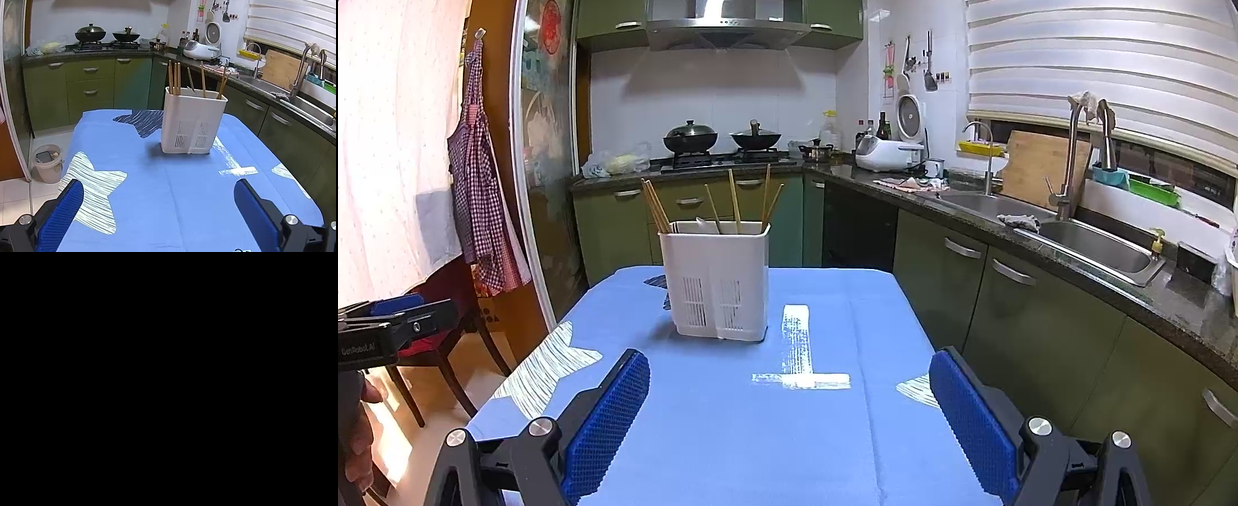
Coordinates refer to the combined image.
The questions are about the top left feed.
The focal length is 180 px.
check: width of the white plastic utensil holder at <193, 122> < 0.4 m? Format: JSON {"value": true}
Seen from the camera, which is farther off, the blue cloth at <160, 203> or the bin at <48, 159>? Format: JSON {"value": "bin"}
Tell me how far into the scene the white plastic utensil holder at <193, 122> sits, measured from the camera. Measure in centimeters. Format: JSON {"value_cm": 42.6}
